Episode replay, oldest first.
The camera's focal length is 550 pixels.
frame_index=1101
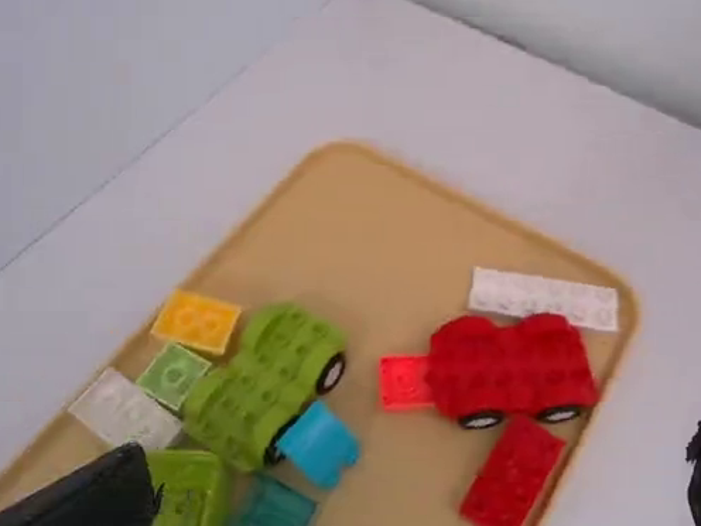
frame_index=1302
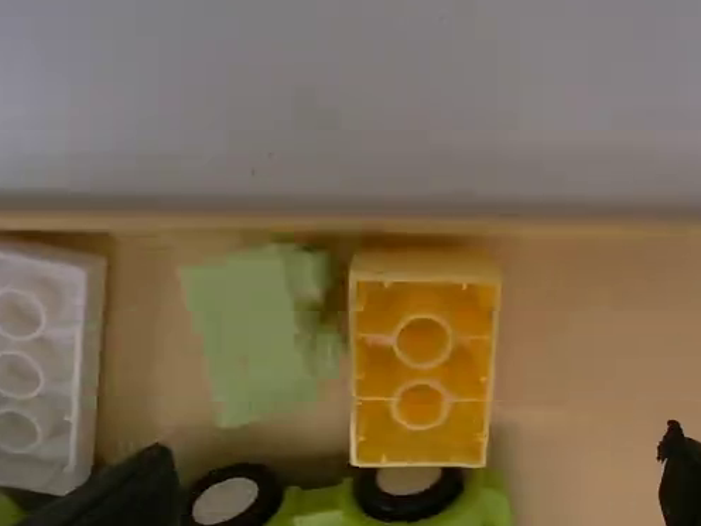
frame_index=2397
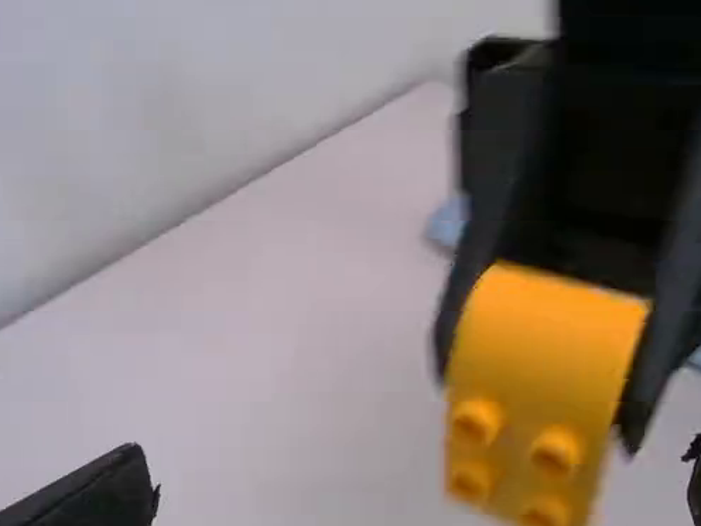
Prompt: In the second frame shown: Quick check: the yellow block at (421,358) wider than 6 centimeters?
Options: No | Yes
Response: No

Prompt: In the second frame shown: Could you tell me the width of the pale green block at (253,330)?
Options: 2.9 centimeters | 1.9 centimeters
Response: 2.9 centimeters

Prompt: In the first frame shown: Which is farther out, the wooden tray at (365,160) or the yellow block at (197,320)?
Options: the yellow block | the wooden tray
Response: the wooden tray

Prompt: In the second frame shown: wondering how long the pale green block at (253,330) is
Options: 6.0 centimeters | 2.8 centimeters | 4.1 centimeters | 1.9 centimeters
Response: 4.1 centimeters

